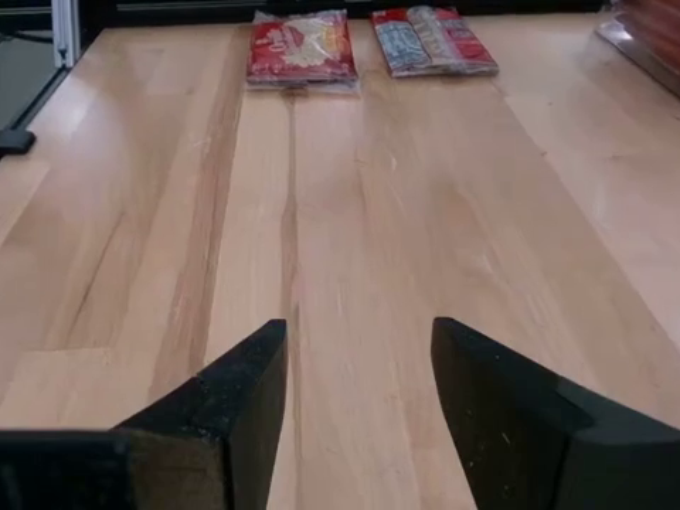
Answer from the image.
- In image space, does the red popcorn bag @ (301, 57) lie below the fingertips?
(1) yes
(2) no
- (2) no
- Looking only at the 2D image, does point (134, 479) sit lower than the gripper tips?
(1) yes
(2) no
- (1) yes
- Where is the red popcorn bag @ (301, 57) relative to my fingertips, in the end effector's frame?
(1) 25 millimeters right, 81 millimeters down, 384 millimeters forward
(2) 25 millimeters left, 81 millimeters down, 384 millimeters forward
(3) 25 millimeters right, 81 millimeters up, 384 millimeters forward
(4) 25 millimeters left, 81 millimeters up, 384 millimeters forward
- (4) 25 millimeters left, 81 millimeters up, 384 millimeters forward
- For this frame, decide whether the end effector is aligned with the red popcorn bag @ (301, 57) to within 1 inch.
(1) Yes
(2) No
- (2) No
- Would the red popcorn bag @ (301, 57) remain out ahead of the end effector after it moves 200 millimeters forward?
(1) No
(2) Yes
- (2) Yes
